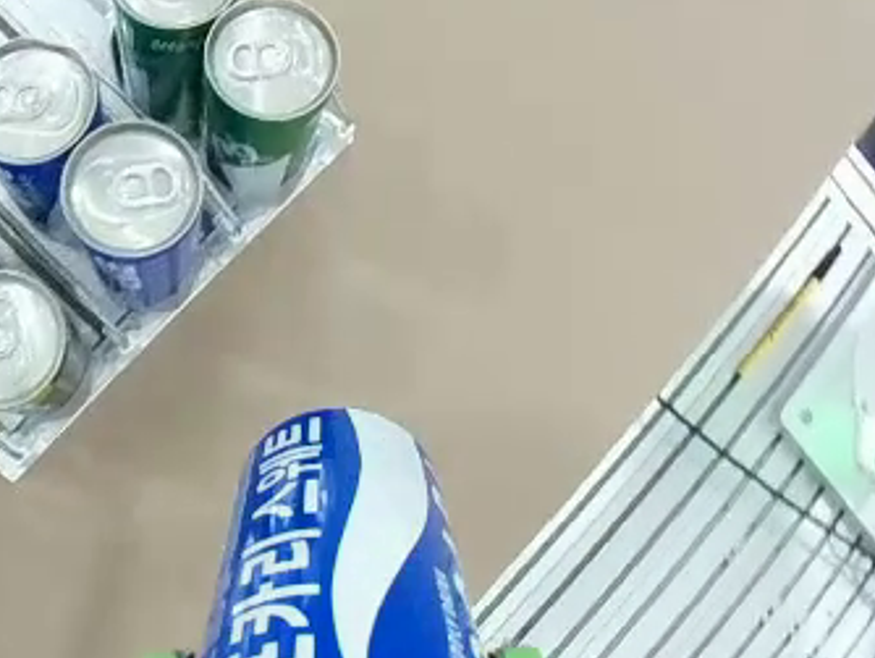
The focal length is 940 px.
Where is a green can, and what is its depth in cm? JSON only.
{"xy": [271, 56], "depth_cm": 34.4}
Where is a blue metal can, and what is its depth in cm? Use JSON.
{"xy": [32, 100], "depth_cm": 32.7}
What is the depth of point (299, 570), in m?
0.142
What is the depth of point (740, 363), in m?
0.682
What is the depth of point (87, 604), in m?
0.459
